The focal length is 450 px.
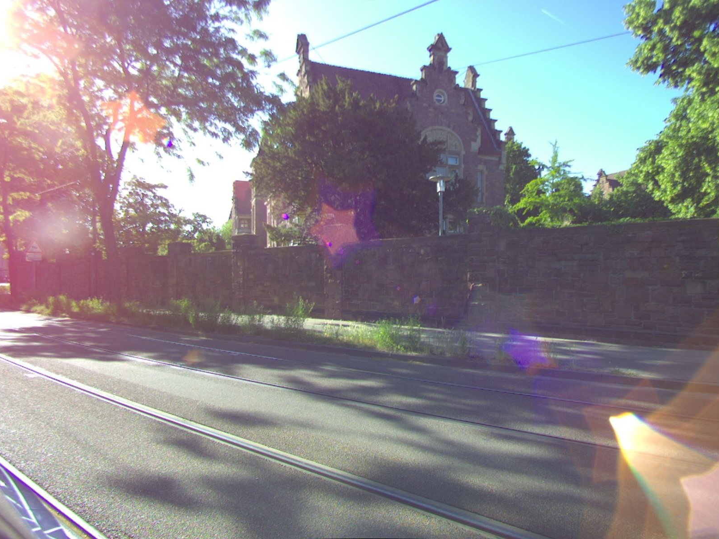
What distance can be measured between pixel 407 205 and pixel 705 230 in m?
11.5

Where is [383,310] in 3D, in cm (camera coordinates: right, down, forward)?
(66, 110, 1234)

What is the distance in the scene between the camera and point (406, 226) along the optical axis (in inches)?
779

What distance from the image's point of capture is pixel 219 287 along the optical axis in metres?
17.5

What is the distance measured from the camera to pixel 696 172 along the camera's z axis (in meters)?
15.7

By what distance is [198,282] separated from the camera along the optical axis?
60.1 feet

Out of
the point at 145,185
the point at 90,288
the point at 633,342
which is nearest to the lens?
the point at 633,342

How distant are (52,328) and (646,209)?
72.8 meters

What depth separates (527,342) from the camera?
880 cm

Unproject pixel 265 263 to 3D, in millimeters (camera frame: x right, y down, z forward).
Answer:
(-3224, -199, 15596)

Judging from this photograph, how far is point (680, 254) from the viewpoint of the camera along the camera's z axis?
26.2 feet

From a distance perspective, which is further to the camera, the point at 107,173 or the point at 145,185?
the point at 145,185

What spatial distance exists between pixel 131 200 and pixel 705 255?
45.5 meters

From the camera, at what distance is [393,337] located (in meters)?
8.58

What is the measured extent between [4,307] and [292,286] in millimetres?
18554

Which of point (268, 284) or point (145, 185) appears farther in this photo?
point (145, 185)

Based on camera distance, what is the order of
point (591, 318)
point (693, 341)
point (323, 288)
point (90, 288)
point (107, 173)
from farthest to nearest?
point (90, 288), point (107, 173), point (323, 288), point (591, 318), point (693, 341)

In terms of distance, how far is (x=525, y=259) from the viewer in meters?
9.79

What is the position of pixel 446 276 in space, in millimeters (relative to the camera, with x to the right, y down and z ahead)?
(2159, 168, 11081)

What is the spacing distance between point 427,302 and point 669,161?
1018cm

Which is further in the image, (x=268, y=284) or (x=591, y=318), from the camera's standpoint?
(x=268, y=284)

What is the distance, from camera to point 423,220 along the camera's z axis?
20.6m

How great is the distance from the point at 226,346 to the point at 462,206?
13.5 m
